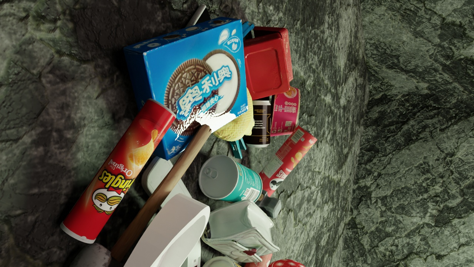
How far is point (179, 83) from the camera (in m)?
0.602
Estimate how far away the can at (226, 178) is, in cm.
81.3
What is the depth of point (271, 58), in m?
0.832
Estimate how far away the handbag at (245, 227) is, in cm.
83.4
